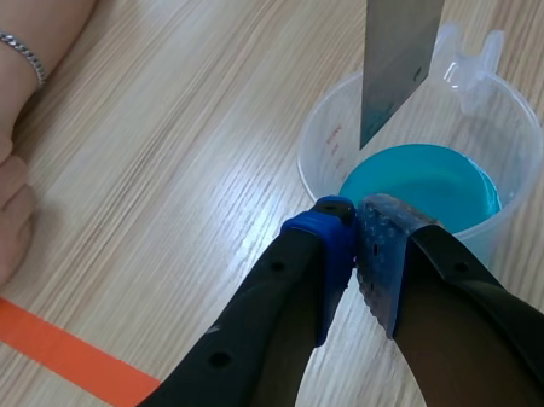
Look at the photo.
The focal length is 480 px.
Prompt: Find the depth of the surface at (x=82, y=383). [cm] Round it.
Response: 26 cm.

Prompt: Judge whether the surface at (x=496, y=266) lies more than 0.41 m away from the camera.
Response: No.

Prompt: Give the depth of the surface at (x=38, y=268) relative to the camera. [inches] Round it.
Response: 12 in.

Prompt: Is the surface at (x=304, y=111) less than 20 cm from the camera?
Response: No.

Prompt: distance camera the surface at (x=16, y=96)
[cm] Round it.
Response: 36 cm.

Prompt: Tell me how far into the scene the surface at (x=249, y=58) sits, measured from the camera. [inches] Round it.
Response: 14 in.

